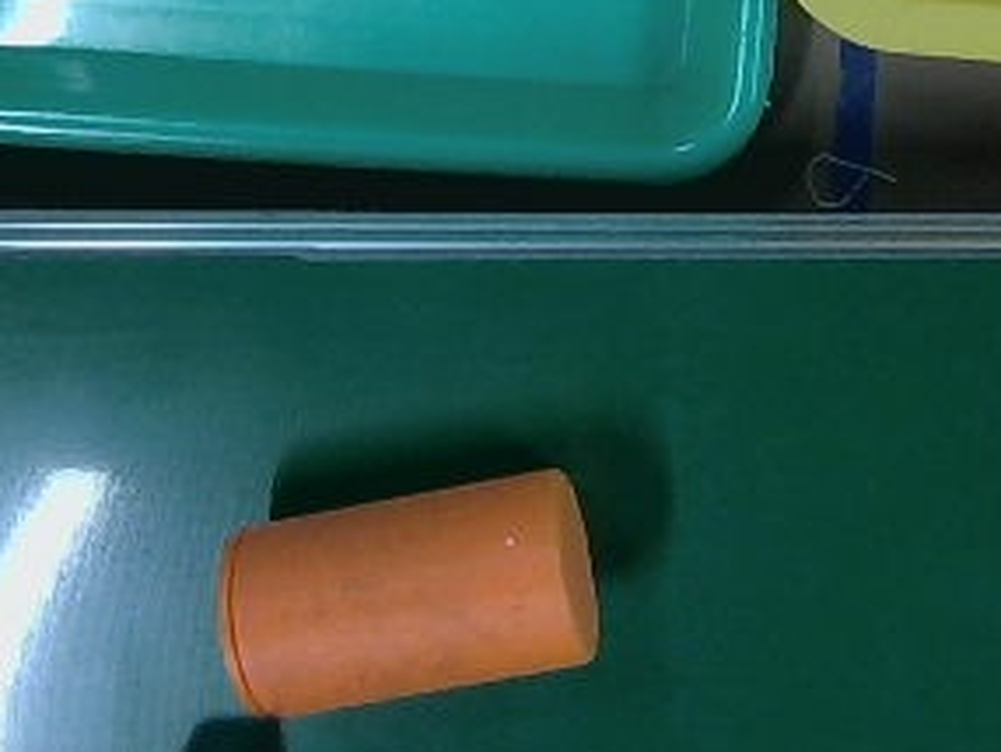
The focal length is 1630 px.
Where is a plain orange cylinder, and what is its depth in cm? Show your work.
Position in the image: (460, 585)
Opposite edges: (223, 631), (588, 562)
Size in pixels = sqrt((588 - 223)**2 + (631 - 562)**2) = 371 px
Real size ~ 8.5 cm
Distance = focal length * real size / size in pixels = 1630 * 8.5 / 371 = 37.3 cm
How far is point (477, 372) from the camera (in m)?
0.386
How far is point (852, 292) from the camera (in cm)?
38.0
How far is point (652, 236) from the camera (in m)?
0.384
